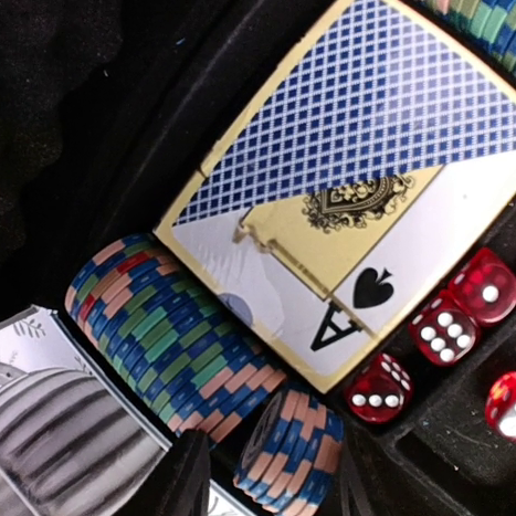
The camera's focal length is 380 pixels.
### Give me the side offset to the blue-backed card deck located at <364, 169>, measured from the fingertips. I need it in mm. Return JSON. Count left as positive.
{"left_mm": -21}

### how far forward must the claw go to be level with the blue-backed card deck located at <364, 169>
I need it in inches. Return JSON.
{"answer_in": 1}

